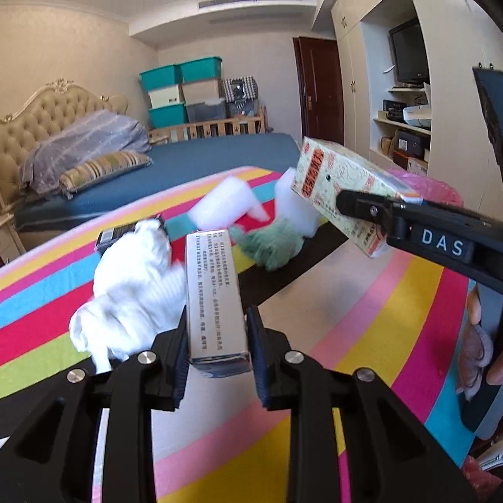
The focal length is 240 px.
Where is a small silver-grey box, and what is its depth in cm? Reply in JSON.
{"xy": [214, 294], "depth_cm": 10.7}
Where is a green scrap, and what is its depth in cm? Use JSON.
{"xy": [269, 244], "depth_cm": 22.6}
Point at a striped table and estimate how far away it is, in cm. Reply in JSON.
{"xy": [358, 329], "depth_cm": 16.0}
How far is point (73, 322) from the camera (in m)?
0.17
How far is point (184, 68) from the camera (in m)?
2.57
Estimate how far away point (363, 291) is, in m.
0.19
